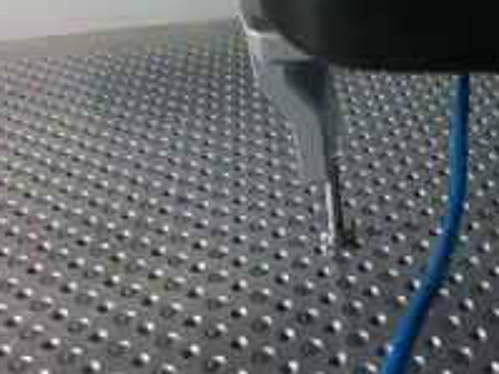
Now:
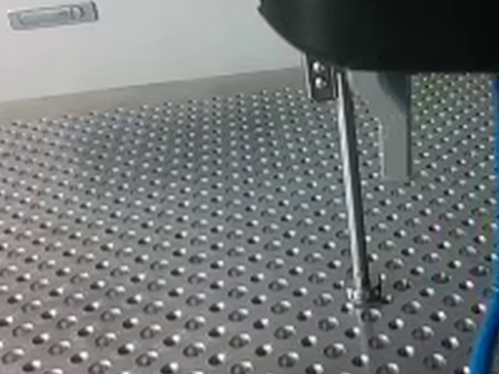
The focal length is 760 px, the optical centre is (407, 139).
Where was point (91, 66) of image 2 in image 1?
[103, 4]
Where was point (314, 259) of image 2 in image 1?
[295, 203]
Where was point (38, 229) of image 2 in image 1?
[38, 166]
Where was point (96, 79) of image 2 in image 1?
[108, 17]
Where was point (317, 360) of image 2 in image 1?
[287, 296]
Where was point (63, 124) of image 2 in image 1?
[68, 64]
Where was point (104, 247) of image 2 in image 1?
[98, 185]
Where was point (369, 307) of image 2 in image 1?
[341, 250]
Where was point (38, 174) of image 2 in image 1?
[41, 113]
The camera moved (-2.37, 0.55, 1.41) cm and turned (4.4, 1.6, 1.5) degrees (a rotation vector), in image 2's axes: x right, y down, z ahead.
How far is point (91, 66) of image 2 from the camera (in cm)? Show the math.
Match in image 1: (103, 4)
Lens distortion: small
With the camera's turn undone = (103, 4) rotated by (-4.4, -1.6, -1.5) degrees = (79, 71)
Disparity in x = 79 - 91 = -12 px
Pixels from centre = 79 - 407 = -328 px
Depth = (focal length * move right - pixels from centre * move ahead) / disparity = (760 * (-2.37) - (-328) * 1.41) / (-12) = (-1801.2 - (-462.48)) / (-12) = -1338.72 / (-12) = 111.6 cm
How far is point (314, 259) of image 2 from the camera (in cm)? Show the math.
Match in image 1: (295, 203)
Lens distortion: small
With the camera's turn undone = (295, 203) rotated by (-4.4, -1.6, -1.5) degrees = (275, 266)
Disparity in x = 275 - 314 = -39 px
Pixels from centre = 275 - 407 = -132 px
Depth = (focal length * move right - pixels from centre * move ahead) / disparity = (760 * (-2.37) - (-132) * 1.41) / (-39) = (-1801.2 - (-186.12)) / (-39) = -1615.08 / (-39) = 41.4 cm
